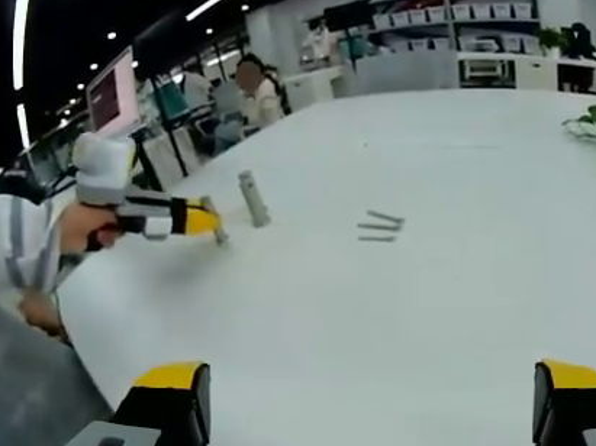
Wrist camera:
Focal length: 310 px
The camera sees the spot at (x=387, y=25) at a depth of four hundred thirty-three centimetres.
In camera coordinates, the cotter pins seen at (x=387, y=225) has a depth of thirty-three centimetres.
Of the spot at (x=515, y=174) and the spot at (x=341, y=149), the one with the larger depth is the spot at (x=341, y=149).
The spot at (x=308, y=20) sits four hundred ninety-three centimetres from the camera.
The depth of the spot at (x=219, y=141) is two hundred thirty-nine centimetres.
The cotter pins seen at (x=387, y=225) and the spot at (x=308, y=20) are five hundred ninety-eight centimetres apart.
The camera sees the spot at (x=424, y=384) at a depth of seventeen centimetres.
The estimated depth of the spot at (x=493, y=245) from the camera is twenty-five centimetres.
